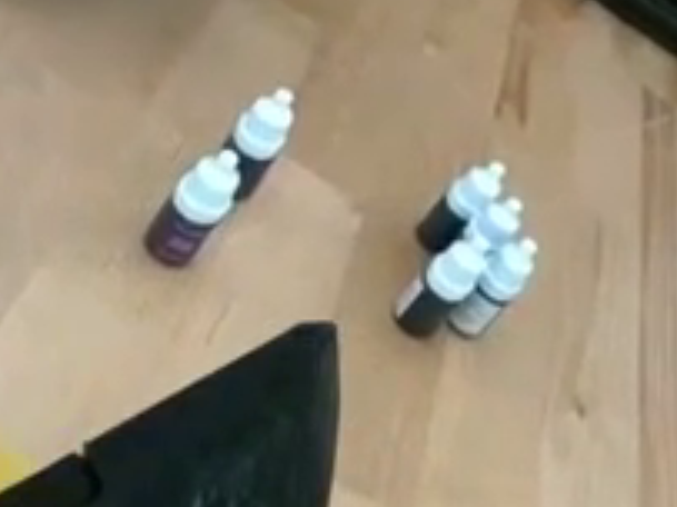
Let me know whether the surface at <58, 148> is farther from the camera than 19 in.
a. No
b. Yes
a.

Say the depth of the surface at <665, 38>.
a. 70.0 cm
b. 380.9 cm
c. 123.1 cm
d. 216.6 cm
a.

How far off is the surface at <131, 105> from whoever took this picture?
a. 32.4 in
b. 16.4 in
b.

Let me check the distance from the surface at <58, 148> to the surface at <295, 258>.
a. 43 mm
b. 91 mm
b.

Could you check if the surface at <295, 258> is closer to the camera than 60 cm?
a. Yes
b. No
a.

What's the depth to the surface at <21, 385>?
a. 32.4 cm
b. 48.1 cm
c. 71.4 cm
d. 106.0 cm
a.

